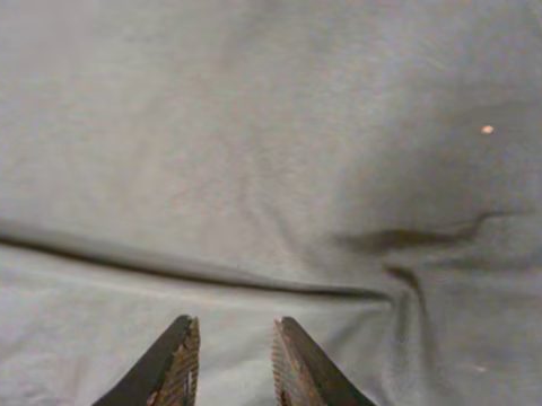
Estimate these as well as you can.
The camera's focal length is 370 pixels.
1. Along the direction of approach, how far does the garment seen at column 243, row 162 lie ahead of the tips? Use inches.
5.8 inches
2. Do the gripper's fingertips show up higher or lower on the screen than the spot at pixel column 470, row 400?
higher
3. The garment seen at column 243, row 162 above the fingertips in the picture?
yes
